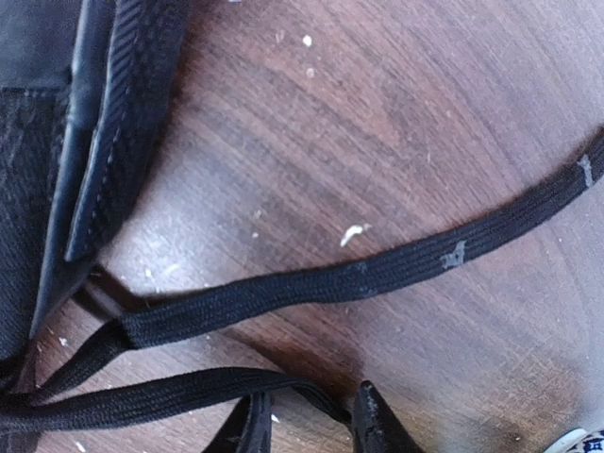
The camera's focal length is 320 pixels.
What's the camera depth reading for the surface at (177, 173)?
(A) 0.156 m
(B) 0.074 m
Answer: (B) 0.074 m
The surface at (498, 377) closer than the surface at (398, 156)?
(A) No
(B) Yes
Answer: (A) No
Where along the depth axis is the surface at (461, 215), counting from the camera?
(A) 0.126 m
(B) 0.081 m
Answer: (B) 0.081 m
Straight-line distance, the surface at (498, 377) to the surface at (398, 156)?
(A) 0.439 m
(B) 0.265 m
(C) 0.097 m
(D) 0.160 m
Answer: (C) 0.097 m
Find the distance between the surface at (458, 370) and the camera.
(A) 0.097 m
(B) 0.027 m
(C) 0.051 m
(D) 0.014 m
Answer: (A) 0.097 m
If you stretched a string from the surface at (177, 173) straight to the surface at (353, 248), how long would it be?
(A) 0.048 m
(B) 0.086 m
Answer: (A) 0.048 m
